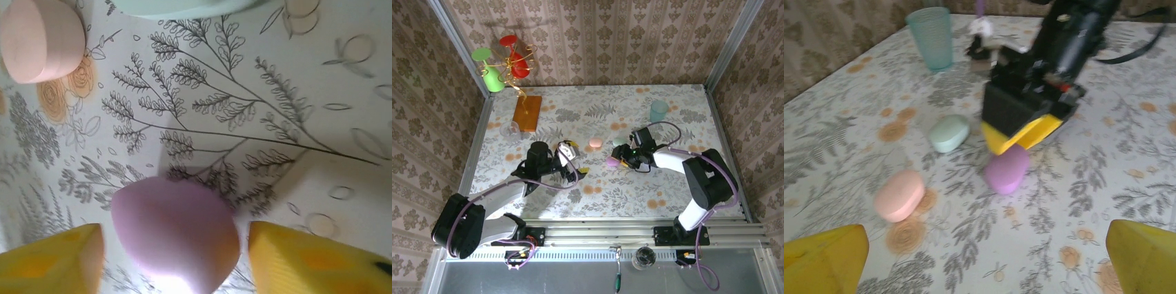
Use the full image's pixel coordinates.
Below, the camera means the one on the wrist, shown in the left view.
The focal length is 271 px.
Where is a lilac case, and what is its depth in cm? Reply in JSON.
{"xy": [175, 234], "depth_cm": 8.8}
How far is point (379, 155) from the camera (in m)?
0.072
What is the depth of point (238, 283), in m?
0.116
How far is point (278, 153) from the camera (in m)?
0.091
